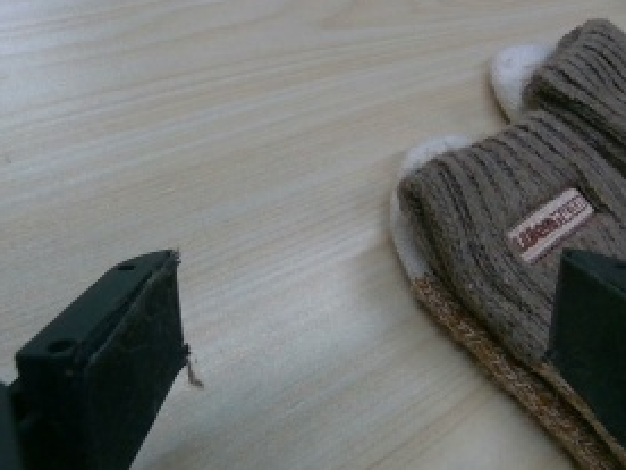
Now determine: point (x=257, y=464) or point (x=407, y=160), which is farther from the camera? point (x=407, y=160)
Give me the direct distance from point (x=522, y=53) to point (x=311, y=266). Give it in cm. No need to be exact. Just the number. 17
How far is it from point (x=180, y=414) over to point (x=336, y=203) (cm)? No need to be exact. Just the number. 8
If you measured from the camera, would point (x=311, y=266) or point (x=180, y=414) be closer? point (x=180, y=414)
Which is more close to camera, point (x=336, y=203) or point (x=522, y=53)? point (x=336, y=203)
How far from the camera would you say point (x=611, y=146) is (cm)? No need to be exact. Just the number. 18
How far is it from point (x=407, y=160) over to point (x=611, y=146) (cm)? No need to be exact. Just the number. 8
